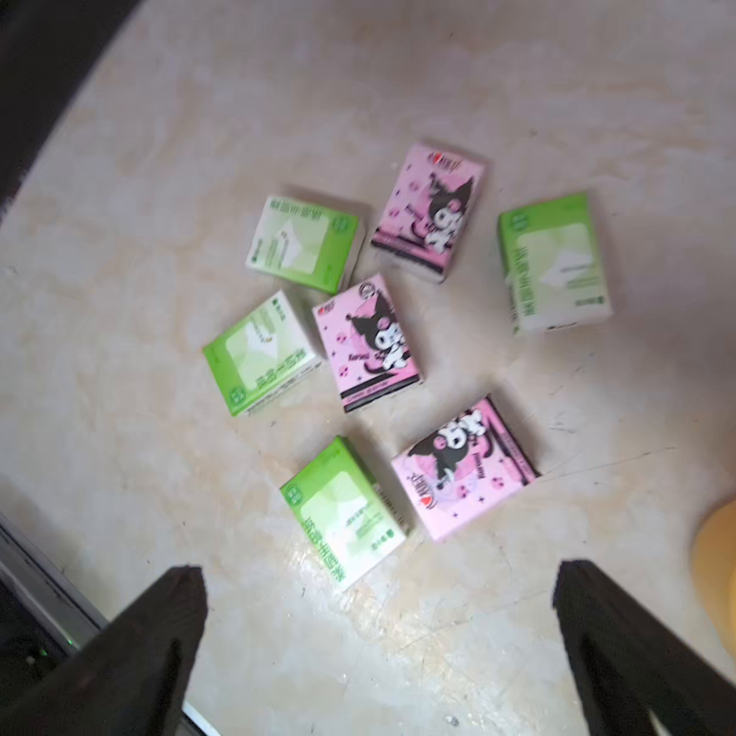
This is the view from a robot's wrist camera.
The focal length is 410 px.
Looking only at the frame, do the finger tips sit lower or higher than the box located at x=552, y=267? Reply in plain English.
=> In the frame, the finger tips appear lower than the box located at x=552, y=267.
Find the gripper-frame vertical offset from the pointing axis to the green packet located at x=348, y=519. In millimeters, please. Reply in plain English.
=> The up/down offset of the green packet located at x=348, y=519 from the tool axis, in the gripper's frame, is 107 millimetres down.
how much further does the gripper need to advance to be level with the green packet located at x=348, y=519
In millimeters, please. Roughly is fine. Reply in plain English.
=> Approx. 127 millimetres.
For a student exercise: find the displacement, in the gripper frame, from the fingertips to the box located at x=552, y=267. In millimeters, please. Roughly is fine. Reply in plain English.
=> 107 millimetres to the right, 26 millimetres up and 185 millimetres forward.
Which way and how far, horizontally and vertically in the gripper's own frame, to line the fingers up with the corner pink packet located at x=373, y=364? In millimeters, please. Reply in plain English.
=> Shift 1 millimetre to the left and 31 millimetres down.
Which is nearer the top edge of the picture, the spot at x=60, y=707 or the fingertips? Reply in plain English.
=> The fingertips are closer to the top edge than the spot at x=60, y=707.
